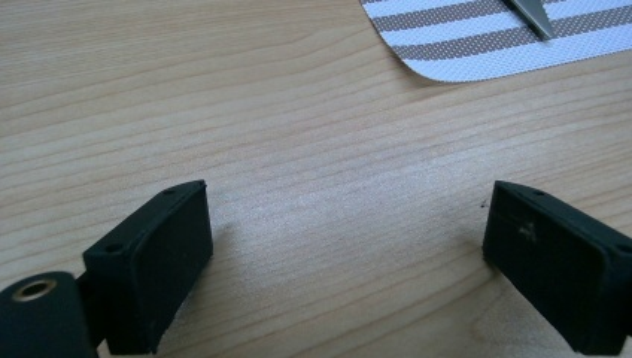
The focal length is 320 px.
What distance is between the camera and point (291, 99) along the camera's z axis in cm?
12.8

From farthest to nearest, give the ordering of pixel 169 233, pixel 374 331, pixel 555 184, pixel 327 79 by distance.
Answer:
pixel 327 79, pixel 555 184, pixel 374 331, pixel 169 233

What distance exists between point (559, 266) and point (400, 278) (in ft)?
0.136

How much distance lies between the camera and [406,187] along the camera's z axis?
0.111 m

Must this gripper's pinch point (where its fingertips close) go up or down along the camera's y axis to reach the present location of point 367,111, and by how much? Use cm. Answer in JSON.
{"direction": "up", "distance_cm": 3.4}

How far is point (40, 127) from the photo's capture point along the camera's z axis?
0.122m

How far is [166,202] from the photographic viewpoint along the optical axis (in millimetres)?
75

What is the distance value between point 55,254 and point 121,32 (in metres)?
0.102

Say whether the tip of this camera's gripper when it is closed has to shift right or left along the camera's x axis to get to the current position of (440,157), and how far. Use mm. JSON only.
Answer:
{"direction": "right", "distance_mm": 35}

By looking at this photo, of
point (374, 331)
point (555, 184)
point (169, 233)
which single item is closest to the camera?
point (169, 233)

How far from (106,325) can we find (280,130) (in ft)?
0.265

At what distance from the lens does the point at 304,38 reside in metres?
0.144

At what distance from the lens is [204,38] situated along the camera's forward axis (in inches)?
5.69

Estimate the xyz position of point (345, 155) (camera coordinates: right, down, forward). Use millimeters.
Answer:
(10, -8, 116)

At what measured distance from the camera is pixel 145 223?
66 mm

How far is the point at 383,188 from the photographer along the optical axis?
0.110m

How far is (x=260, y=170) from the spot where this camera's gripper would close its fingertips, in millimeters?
31

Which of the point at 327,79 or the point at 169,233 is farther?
the point at 327,79

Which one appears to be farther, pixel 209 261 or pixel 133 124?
pixel 133 124

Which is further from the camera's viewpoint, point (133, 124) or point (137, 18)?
point (137, 18)

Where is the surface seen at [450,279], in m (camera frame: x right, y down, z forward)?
(0.040, 0.030, 0.096)

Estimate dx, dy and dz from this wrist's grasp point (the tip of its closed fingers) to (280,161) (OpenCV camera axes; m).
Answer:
(-0.022, -0.014, 0.002)

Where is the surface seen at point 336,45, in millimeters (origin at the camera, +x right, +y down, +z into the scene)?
(9, -59, 142)

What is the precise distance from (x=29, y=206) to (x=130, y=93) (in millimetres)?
54

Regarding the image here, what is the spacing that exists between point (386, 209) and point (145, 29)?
0.442 ft

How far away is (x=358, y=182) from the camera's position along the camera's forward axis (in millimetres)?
112

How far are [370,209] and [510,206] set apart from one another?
0.135 ft
